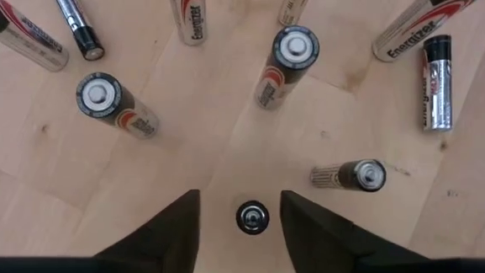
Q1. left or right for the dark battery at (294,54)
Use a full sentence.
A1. To grasp the dark battery at (294,54), the jaws have to slide right.

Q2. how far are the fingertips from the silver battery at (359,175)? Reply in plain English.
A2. Straight-line range from the fingertips to the silver battery at (359,175): 0.044 metres.

